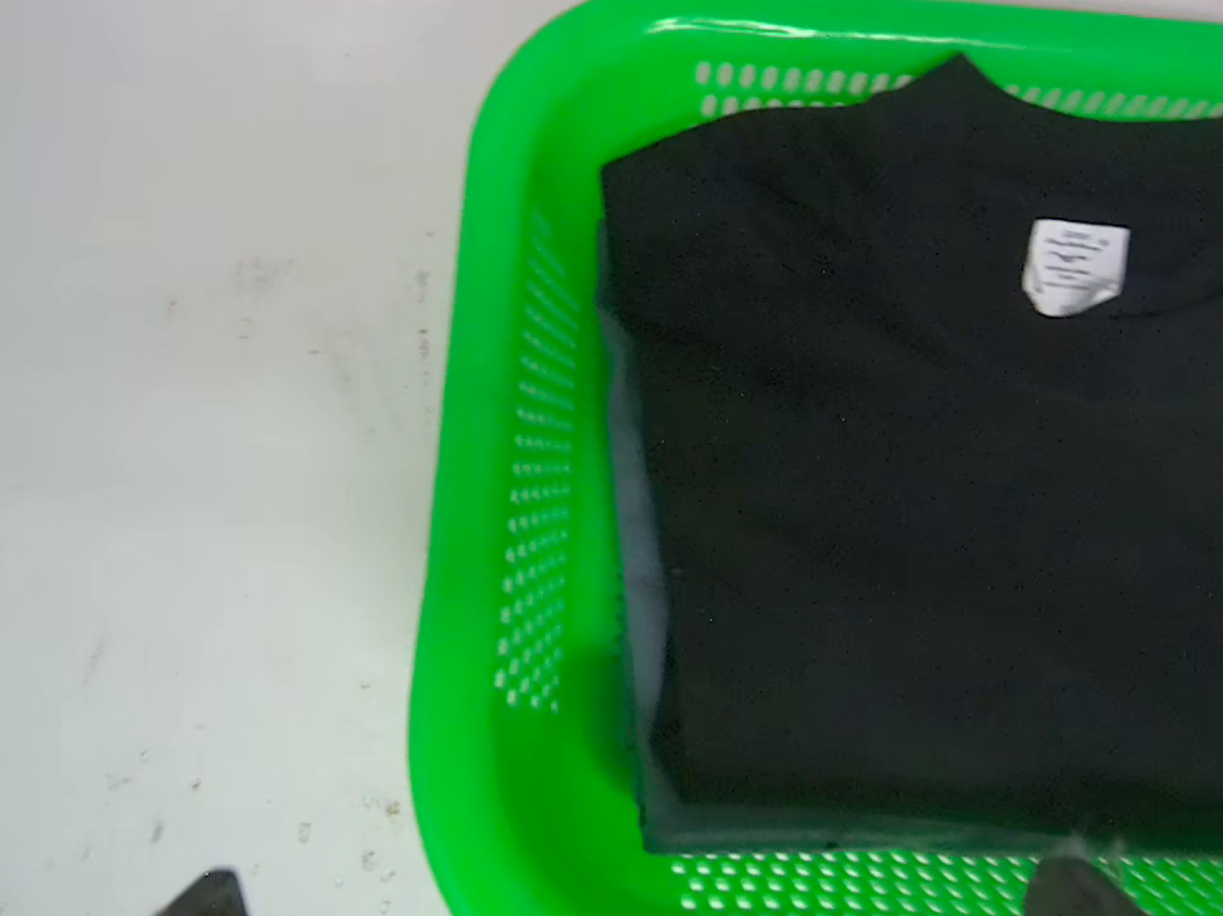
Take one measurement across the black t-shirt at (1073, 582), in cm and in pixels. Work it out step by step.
True size ≈ 20.7 cm
Opposite edges: (1054, 831), (1111, 122)
Size in the image = √((1111 - 1054)² + (831 - 122)²) = 711 px
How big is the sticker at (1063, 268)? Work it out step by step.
True size ≈ 3.3 cm
Opposite edges: (1024, 264), (1124, 276)
Size in the image = √((1124 - 1024)² + (276 - 264)²) = 101 px
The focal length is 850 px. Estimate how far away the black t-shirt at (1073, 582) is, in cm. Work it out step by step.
Depth = focal length × true size / size in the image = 850 × 20.7 / 711 = 24.7 cm
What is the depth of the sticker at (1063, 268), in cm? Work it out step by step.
Depth = focal length × true size / size in the image = 850 × 3.3 / 101 = 27.8 cm
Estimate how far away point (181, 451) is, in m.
0.298
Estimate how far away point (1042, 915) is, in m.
0.095
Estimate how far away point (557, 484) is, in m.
0.262
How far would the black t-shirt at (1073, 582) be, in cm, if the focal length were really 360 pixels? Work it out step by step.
Depth = focal length × true size / size in the image = 360 × 20.7 / 711 = 10.5 cm
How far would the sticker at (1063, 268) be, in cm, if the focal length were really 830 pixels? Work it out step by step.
Depth = focal length × true size / size in the image = 830 × 3.3 / 101 = 27.1 cm
